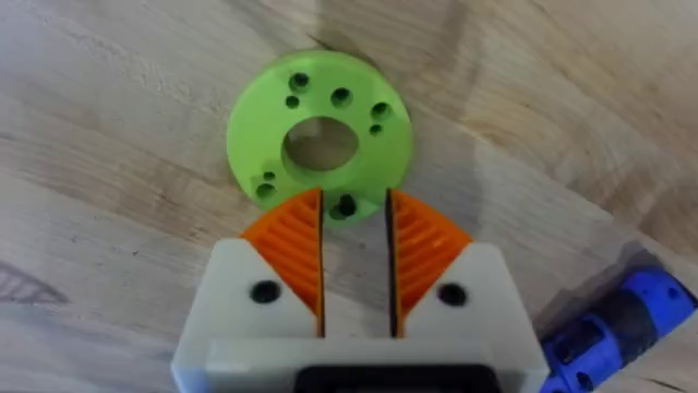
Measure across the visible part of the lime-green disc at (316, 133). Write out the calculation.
Physical size ≈ 8.4 cm
Opposite edges: (233, 111), (409, 159)
Apparent size = √((409 − 233)² + (159 − 111)²) = 182 px
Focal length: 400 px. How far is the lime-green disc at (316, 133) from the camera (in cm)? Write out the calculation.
Depth = focal length × physical size / apparent size = 400 × 8.4 / 182 = 18.5 cm
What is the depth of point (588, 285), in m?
0.279
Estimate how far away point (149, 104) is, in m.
0.190
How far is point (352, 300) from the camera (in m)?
0.269
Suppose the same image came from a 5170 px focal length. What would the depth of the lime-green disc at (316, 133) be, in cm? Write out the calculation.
Depth = focal length × physical size / apparent size = 5170 × 8.4 / 182 = 238.6 cm
